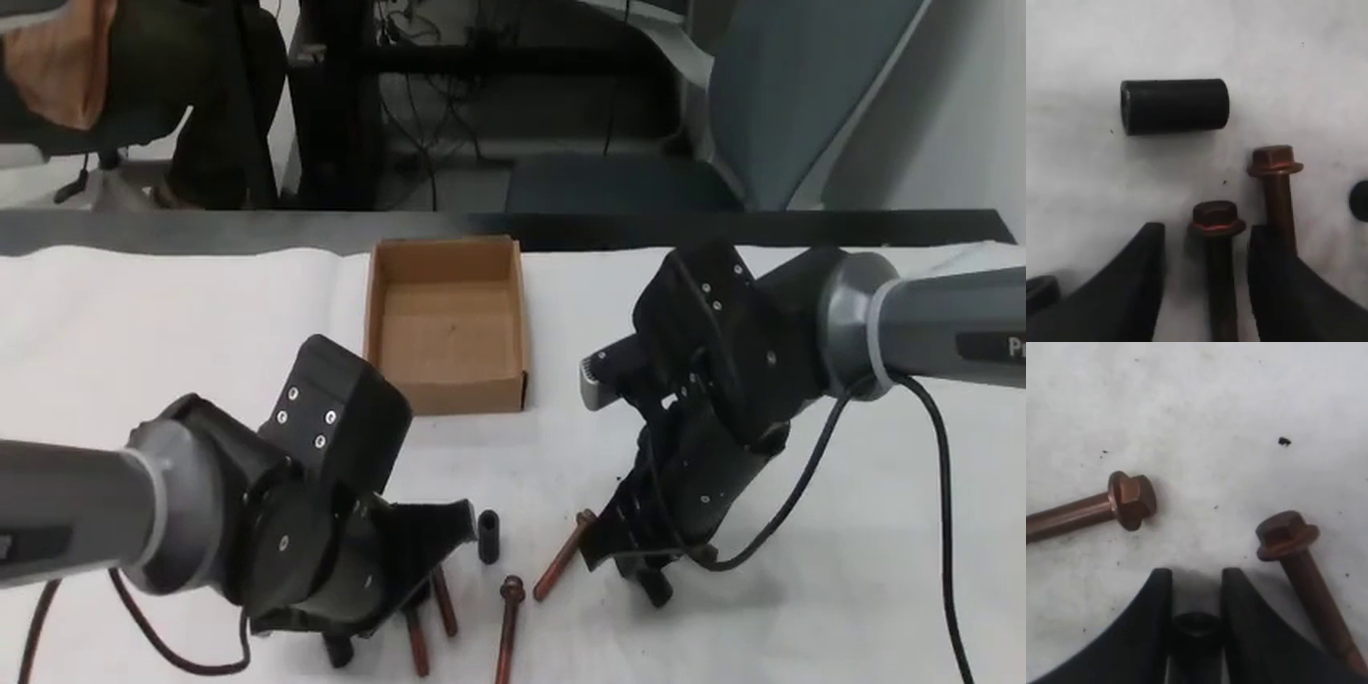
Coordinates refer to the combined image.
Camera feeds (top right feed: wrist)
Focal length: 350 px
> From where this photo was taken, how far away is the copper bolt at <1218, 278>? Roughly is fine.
About 4 inches.
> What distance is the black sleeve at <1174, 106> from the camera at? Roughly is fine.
About 4 inches.
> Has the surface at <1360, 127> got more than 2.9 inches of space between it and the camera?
Yes.
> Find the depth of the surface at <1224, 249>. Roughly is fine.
About 4 inches.
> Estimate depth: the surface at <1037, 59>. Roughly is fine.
About 4 inches.
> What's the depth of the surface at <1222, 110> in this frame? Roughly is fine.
About 4 inches.
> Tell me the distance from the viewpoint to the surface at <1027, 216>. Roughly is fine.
About 4 inches.
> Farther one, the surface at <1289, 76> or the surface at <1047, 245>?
The surface at <1289, 76>.
